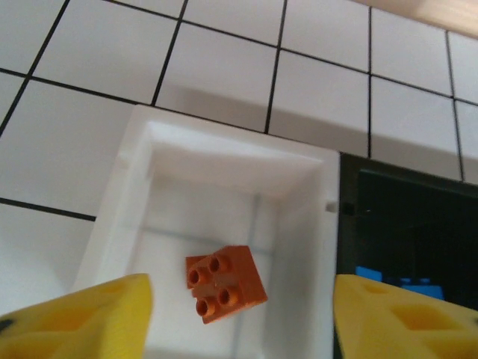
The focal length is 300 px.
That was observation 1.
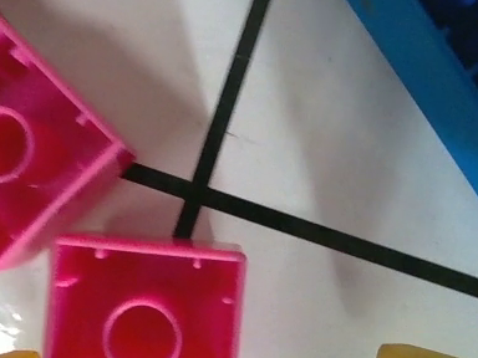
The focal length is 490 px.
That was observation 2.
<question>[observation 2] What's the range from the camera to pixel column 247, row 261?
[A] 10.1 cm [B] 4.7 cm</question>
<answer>[A]</answer>
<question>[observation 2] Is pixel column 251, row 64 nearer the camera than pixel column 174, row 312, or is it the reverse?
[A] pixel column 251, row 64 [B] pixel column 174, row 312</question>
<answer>[B]</answer>
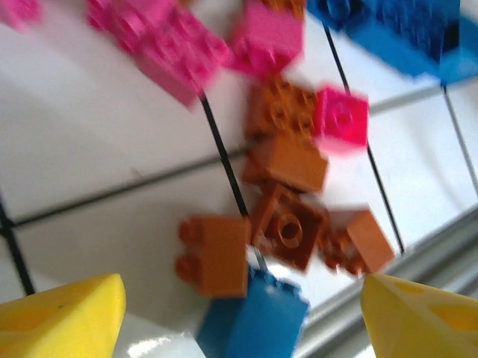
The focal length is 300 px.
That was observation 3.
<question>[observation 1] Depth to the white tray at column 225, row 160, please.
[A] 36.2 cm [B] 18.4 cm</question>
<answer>[B]</answer>
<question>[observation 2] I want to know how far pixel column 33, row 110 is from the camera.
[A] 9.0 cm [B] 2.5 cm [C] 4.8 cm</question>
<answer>[A]</answer>
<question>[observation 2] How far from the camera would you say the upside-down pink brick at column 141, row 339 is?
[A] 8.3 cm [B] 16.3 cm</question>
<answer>[A]</answer>
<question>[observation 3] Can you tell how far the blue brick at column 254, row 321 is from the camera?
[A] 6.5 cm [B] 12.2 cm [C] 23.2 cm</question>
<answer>[B]</answer>
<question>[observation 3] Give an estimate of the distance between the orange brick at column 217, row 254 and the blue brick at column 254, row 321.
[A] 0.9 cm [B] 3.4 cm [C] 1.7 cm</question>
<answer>[B]</answer>
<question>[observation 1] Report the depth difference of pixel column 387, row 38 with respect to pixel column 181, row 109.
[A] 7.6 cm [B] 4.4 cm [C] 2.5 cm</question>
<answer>[A]</answer>
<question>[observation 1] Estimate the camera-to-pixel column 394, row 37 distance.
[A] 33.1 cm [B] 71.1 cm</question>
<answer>[A]</answer>
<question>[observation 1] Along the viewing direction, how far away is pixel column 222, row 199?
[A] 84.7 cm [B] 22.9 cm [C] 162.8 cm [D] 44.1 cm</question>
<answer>[B]</answer>
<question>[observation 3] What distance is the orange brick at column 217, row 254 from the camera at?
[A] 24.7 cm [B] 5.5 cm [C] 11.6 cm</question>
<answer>[C]</answer>
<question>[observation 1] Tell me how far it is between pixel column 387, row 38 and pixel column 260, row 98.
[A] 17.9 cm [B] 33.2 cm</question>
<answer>[A]</answer>
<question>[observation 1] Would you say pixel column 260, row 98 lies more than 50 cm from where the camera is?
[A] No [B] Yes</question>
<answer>[A]</answer>
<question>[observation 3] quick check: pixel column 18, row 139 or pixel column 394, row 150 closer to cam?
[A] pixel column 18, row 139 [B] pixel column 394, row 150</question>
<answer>[A]</answer>
